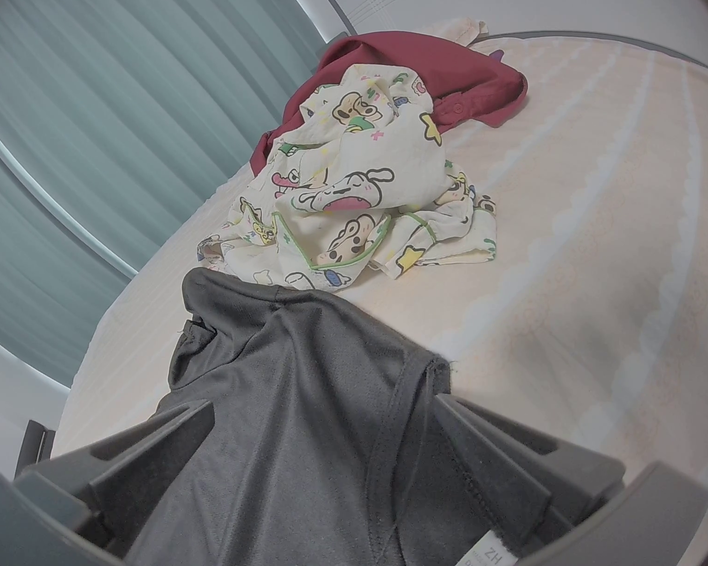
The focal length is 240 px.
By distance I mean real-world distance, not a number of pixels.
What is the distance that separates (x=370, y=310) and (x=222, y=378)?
136mm

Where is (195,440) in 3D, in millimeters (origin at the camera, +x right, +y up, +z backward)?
(-56, -58, -66)

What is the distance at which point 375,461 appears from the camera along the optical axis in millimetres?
99

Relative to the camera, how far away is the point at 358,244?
0.159m

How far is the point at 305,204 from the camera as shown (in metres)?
0.153

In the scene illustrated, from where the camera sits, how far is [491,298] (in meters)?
0.127

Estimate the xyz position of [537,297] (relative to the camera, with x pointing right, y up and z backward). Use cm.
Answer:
(9.8, -0.8, -11.4)

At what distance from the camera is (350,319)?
15.1 centimetres

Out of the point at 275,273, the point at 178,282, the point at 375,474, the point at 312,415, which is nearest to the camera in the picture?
the point at 375,474

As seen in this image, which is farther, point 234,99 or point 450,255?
point 234,99

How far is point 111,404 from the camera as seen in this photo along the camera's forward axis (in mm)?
268

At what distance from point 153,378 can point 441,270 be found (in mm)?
363

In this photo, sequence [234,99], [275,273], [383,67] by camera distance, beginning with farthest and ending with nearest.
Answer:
[234,99] → [383,67] → [275,273]

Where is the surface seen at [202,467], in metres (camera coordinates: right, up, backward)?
(-0.106, -0.138, -0.128)

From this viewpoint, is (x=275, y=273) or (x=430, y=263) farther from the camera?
(x=275, y=273)

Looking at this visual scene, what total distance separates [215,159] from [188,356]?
129.0 cm

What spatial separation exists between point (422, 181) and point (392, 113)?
0.119 meters

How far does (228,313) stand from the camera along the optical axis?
7.93 inches

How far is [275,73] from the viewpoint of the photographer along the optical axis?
1021 millimetres

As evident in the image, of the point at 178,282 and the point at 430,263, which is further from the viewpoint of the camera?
the point at 178,282

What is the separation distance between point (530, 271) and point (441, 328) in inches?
2.41

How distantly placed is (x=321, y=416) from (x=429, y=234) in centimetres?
12.6

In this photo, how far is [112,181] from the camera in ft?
2.756
